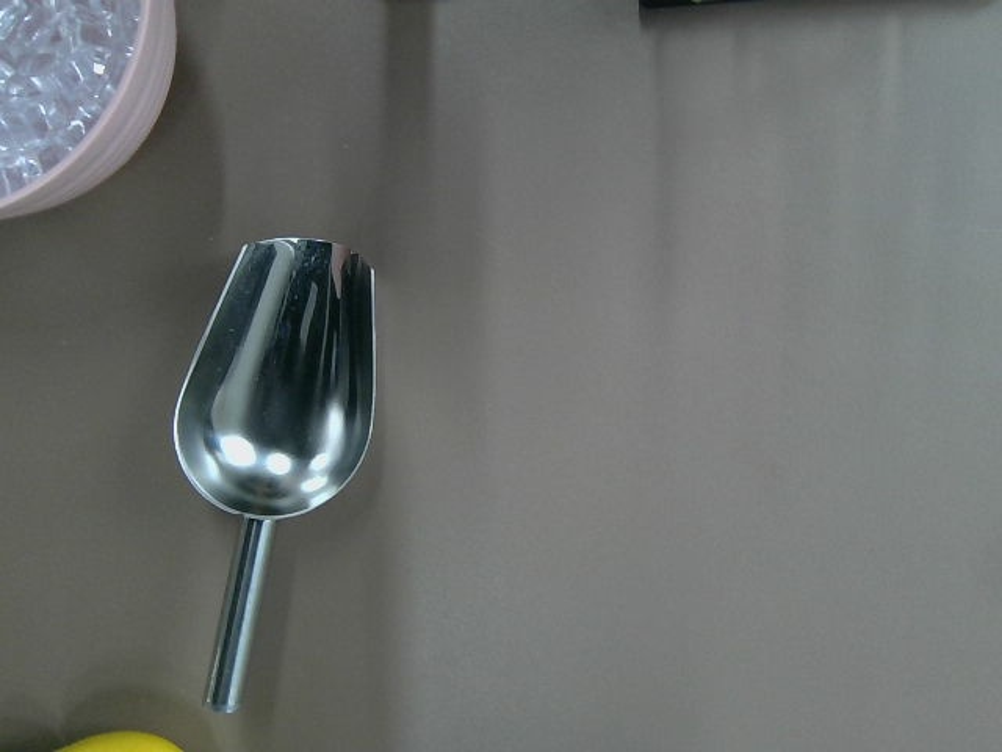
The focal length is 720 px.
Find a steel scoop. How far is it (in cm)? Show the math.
Position in the image: (282, 392)
Edges: (174, 435), (331, 499)
Span in the image = √((331 - 174)² + (499 - 435)²) = 170 px
Real span ≈ 8.3 cm
Depth = focal length × real span / span in the image = 720 × 8.3 / 170 = 35.2 cm
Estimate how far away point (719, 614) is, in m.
0.406
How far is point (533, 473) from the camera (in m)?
0.402
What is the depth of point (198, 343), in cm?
39.8
